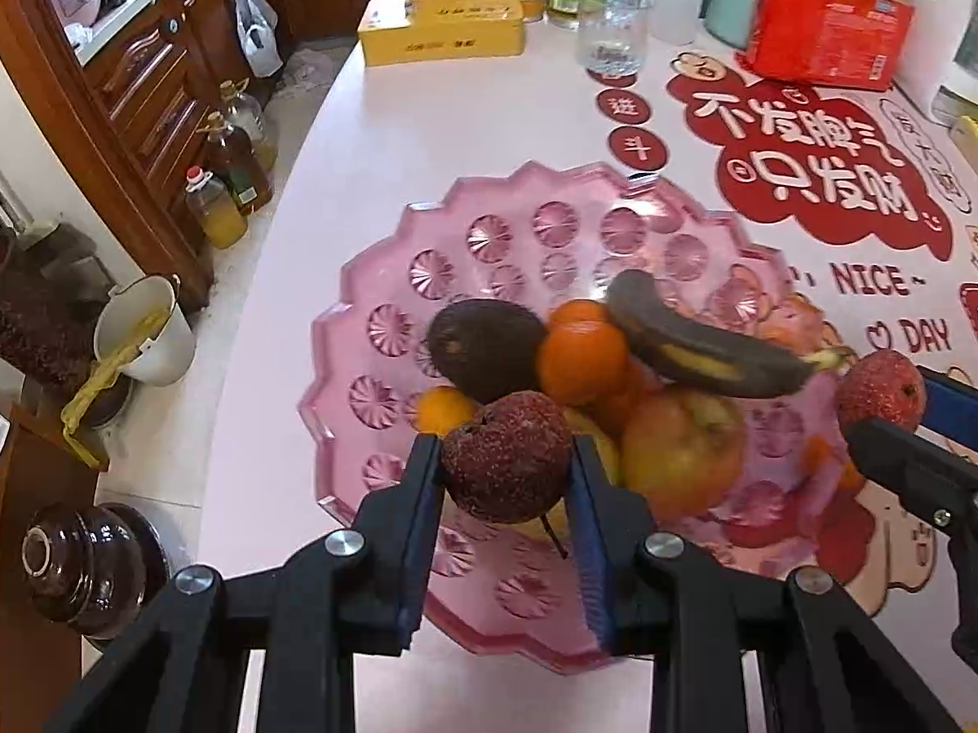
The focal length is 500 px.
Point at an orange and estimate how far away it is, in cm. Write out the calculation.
Position in the image: (581, 361)
Opposite edges: (536, 364), (628, 364)
Apparent size = 628 − 536 = 92 px
Physical size ≈ 4.2 cm
Distance = focal length × physical size / apparent size = 500 × 4.2 / 92 = 22.8 cm
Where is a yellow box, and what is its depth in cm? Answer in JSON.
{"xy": [423, 26], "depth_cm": 46.8}
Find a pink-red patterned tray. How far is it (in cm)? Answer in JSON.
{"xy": [541, 236], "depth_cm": 30.9}
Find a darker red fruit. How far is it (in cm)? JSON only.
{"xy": [881, 387], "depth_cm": 10.9}
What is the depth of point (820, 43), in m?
0.44
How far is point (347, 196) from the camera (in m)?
0.39
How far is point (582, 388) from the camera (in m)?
0.22
